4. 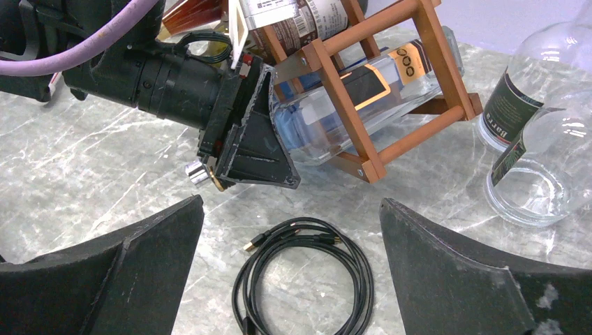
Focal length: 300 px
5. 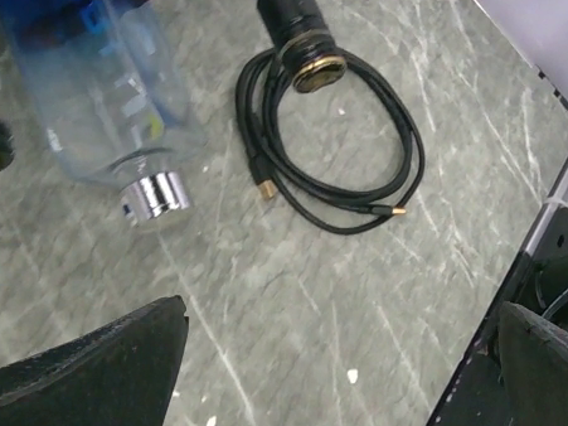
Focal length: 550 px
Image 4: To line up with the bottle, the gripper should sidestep right.
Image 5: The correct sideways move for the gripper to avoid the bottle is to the right.
